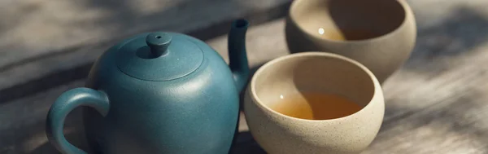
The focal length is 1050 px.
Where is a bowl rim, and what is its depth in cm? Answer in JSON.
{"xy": [327, 55], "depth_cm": 65.4}
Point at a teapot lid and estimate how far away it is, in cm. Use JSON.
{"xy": [159, 56], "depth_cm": 60.0}
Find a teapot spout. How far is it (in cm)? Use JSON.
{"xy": [238, 53], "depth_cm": 64.8}
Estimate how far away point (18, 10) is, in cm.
77.6
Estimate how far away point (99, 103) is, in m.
0.589
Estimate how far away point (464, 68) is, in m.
0.727
